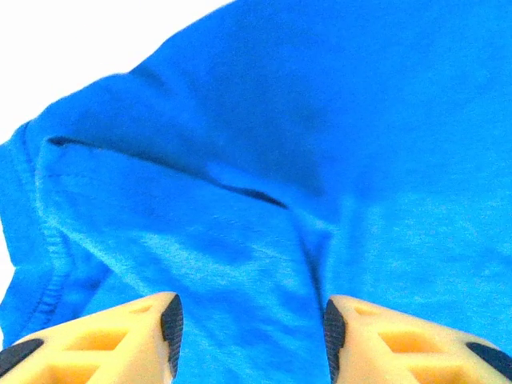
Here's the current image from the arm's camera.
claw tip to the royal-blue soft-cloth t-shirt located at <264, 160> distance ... 60 millimeters
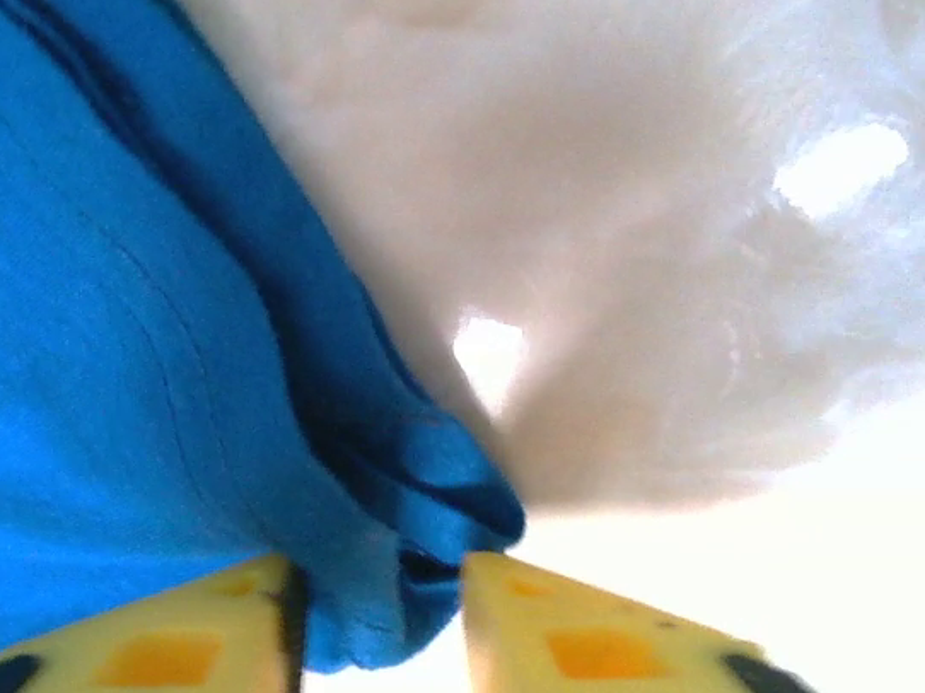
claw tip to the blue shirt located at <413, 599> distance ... 6 millimeters
